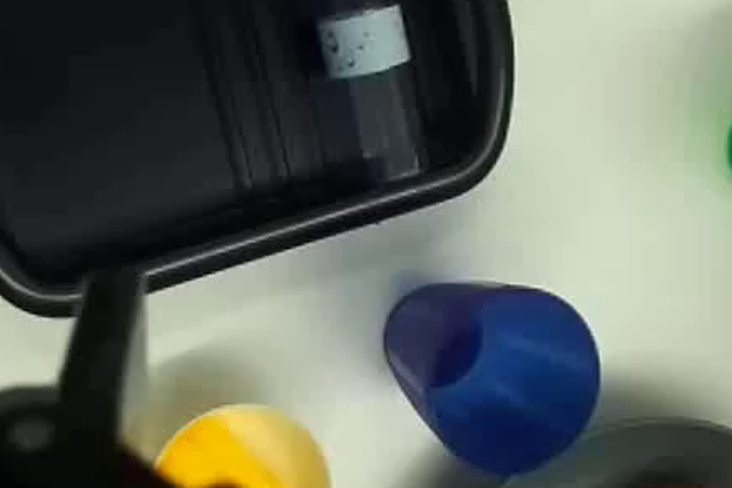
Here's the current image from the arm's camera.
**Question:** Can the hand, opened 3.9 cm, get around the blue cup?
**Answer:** No.

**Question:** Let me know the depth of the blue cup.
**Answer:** About 49 cm.

